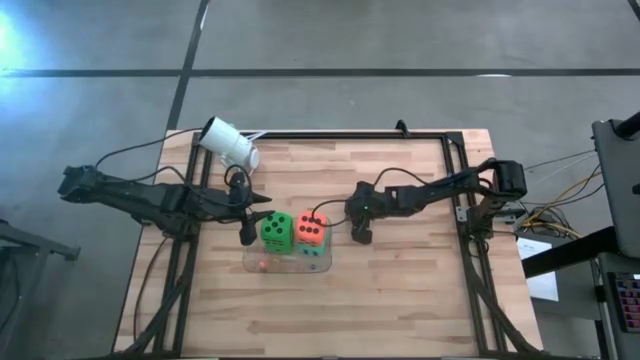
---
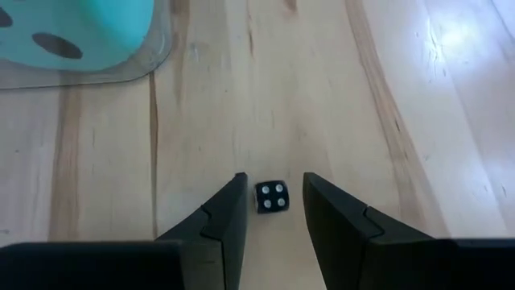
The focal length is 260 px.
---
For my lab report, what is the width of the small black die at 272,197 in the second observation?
0.6 inches
